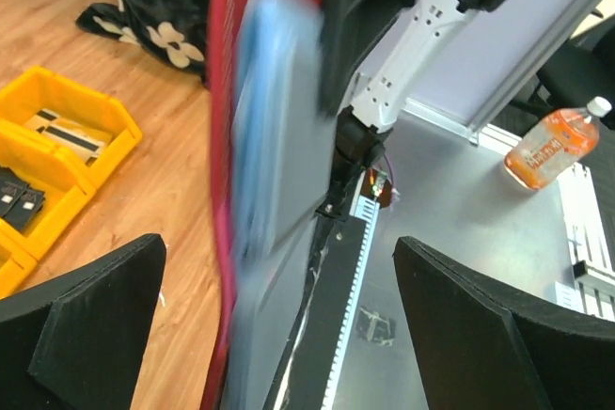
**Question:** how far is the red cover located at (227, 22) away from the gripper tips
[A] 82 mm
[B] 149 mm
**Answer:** A

